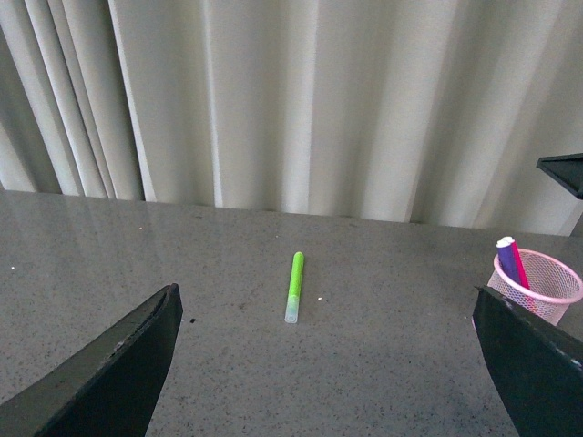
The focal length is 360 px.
distance camera the surface at x=172, y=304
Measure in mm. A rough figure will do. Return JSON.
Answer: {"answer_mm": 95}
is the surface at x=278, y=265 further away than 260 mm from cam
Return JSON.
Answer: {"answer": true}
If you measured from the camera, would the surface at x=564, y=117 or the surface at x=533, y=279 be closer? Return JSON.
Answer: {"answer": "surface at x=533, y=279"}
